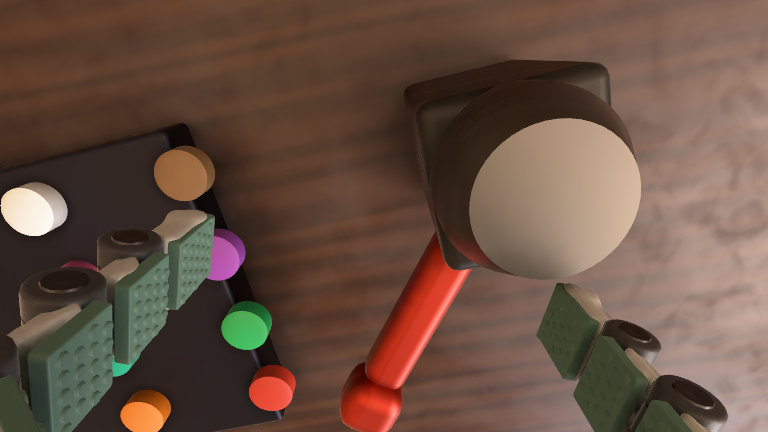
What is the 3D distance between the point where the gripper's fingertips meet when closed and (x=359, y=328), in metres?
0.177

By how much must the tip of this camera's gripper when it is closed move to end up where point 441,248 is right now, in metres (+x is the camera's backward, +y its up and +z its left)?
(-0.030, 0.008, -0.024)

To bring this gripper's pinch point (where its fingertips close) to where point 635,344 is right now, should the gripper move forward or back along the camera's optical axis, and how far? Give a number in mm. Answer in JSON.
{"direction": "back", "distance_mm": 31}

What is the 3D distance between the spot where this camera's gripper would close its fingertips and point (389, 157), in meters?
0.134

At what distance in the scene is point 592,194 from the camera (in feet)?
0.429

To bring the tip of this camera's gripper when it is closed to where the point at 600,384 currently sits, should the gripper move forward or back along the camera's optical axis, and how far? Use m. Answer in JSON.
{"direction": "back", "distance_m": 0.032}

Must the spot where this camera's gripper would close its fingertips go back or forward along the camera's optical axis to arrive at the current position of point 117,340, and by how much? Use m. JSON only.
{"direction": "back", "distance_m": 0.048}

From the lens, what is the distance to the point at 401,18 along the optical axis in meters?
0.242

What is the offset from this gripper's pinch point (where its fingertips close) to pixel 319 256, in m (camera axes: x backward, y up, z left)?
(-0.145, -0.006, 0.044)

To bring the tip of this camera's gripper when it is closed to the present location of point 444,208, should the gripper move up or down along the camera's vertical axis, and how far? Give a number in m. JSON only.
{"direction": "up", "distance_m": 0.024}

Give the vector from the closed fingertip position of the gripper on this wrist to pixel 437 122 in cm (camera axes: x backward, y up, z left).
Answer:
(-0.5, 5.4, -1.9)

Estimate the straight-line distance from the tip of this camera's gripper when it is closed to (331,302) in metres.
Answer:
0.167

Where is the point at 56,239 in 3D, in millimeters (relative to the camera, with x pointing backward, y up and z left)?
(-254, -14, 193)

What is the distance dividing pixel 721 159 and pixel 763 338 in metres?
0.149

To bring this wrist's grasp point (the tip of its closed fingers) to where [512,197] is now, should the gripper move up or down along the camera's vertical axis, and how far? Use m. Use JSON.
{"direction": "up", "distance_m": 0.027}

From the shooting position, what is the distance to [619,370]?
0.110m

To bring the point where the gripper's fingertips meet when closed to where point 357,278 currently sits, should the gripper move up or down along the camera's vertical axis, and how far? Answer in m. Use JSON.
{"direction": "down", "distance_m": 0.022}

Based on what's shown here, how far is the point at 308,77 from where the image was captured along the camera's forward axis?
25.3 centimetres

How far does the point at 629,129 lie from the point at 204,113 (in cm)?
25.8

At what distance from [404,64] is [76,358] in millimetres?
216
